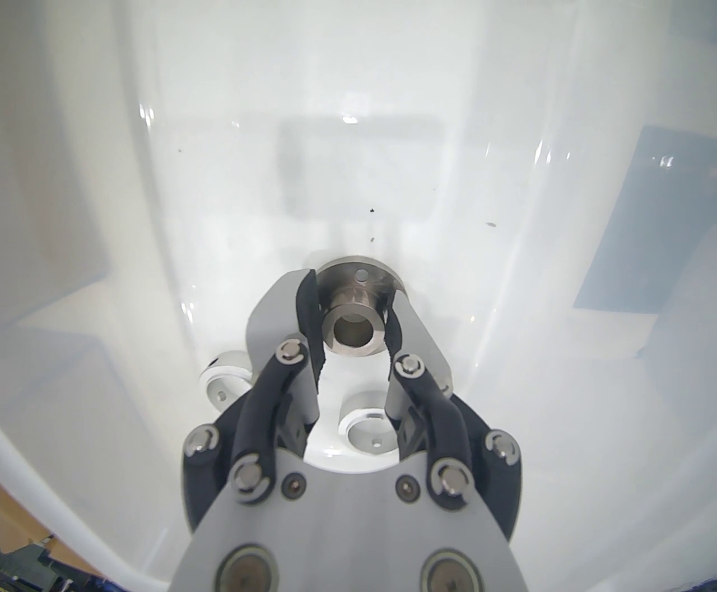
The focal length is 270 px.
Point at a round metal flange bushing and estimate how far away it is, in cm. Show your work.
Location: (354, 286)
Edges: (358, 256), (368, 355)
Size in the image = √((368 − 358)² + (355 − 256)²) = 100 px
True size ≈ 4.8 cm
Distance = focal length × true size / size in the image = 270 × 4.8 / 100 = 13.0 cm
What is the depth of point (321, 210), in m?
0.122
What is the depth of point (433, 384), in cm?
8.2
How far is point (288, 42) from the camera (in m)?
0.095
